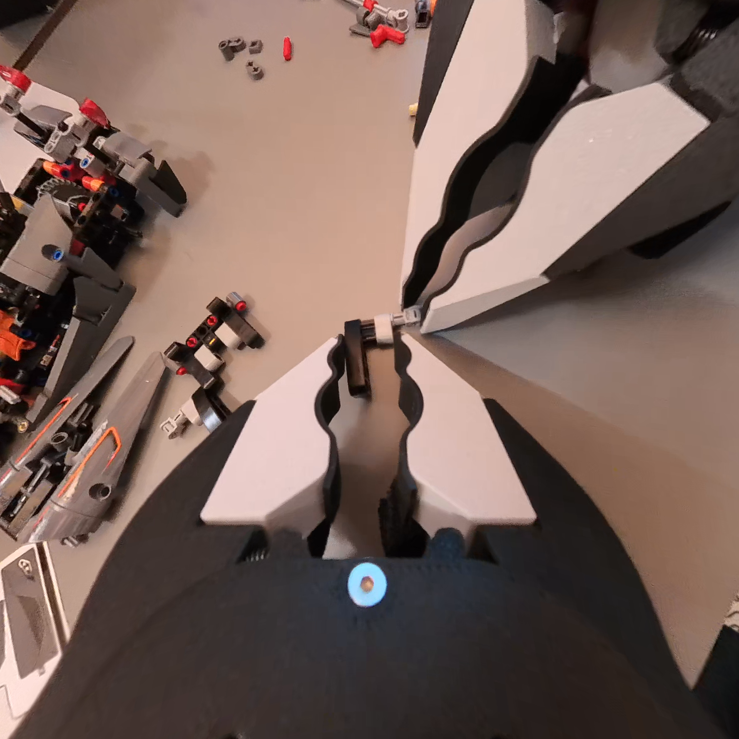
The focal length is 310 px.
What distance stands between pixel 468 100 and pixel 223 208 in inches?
6.42

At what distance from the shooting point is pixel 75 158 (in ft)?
0.660

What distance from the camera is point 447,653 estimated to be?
0.042 m

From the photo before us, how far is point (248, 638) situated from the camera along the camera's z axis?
0.043 metres

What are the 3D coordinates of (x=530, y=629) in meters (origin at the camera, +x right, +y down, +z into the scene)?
(0.023, 0.037, 0.044)

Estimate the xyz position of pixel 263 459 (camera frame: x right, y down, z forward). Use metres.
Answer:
(-0.026, 0.022, 0.075)

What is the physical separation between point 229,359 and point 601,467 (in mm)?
183

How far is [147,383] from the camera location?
169mm

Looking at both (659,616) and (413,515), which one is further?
(659,616)

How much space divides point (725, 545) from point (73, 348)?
1.040 feet

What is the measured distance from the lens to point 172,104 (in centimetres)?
22.7

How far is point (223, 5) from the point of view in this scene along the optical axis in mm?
238

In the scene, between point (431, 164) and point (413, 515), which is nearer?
point (413, 515)

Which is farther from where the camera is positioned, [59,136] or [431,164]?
[59,136]

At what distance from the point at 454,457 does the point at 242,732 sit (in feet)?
0.186

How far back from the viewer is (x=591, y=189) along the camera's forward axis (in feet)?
0.248

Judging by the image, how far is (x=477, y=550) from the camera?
0.062 m

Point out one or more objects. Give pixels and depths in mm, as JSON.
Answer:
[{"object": "small black lego beam", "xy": [356, 360], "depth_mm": 145}, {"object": "large dark model", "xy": [59, 224], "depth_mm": 158}, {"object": "white bush", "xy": [384, 328], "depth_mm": 149}, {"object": "grey table", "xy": [304, 180], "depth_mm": 187}]
